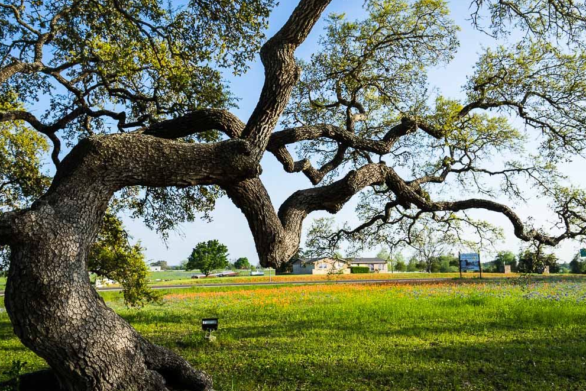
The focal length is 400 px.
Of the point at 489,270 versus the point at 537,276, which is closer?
the point at 537,276

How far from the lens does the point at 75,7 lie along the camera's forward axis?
8.53 meters

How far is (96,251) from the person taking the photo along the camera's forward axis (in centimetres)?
1097

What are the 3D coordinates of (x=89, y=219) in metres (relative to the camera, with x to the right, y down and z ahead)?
(-2.36, 0.27, 4.55)

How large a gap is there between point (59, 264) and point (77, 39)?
6.87m

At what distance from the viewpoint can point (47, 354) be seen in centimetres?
414

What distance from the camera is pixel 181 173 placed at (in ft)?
16.0

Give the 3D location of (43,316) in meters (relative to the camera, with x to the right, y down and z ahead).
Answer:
(-2.55, 1.23, 4.02)

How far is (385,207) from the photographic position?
984 centimetres

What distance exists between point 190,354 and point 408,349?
180 inches

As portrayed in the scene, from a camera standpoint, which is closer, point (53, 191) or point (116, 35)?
point (53, 191)

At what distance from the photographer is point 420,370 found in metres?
7.03

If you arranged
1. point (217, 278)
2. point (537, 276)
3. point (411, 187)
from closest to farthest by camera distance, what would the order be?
point (411, 187) → point (537, 276) → point (217, 278)

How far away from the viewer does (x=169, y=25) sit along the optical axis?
8.36m

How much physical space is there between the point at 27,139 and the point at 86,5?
4.39 meters

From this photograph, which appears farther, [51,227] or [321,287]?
[321,287]

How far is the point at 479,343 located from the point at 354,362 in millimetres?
3428

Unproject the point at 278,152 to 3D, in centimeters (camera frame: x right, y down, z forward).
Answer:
(-24, -73, 665)

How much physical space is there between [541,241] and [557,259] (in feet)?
1.52

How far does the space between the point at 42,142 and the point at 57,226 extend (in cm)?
870

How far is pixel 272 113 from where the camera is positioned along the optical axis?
5.58m

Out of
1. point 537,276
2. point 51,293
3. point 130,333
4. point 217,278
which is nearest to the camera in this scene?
point 51,293

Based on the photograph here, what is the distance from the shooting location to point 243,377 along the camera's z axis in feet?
21.2
